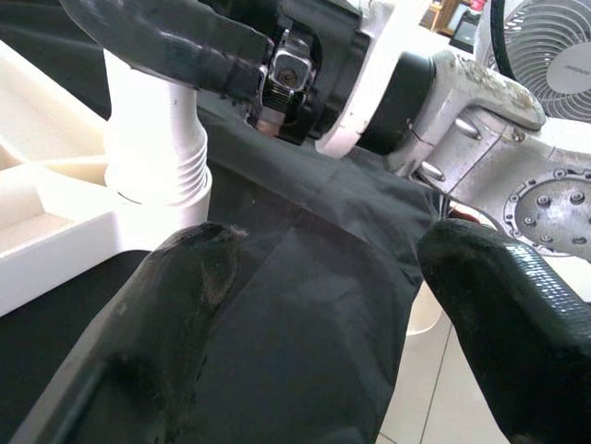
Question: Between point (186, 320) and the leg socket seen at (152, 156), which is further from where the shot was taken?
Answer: the leg socket seen at (152, 156)

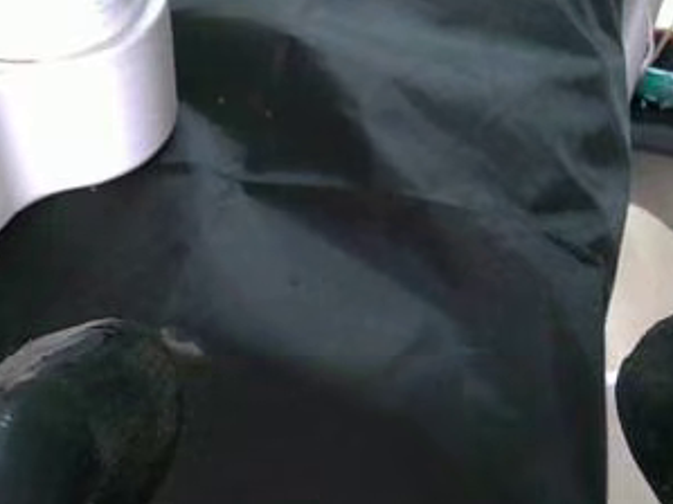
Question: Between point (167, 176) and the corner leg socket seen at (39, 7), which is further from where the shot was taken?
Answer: point (167, 176)

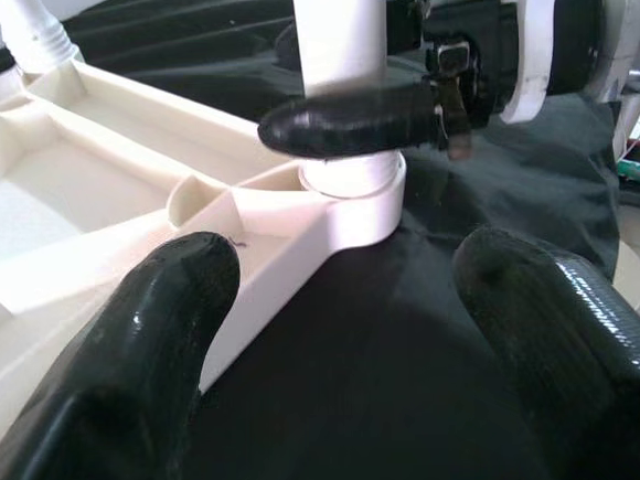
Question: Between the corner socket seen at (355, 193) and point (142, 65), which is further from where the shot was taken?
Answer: point (142, 65)

